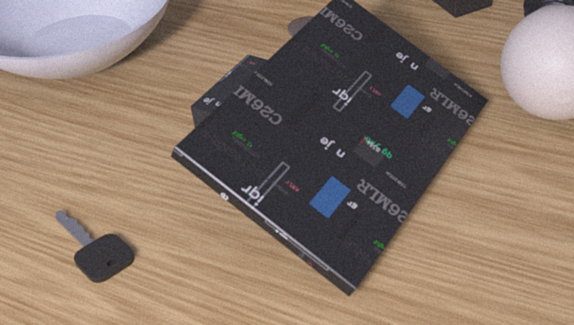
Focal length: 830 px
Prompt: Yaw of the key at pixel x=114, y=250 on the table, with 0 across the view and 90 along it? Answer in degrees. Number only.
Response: 49

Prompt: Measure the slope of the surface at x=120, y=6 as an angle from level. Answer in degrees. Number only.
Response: 39

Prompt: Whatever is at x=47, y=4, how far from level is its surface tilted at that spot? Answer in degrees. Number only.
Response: 41

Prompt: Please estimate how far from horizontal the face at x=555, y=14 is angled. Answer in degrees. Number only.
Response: 10

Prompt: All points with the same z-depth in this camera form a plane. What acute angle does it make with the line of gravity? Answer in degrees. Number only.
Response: 40

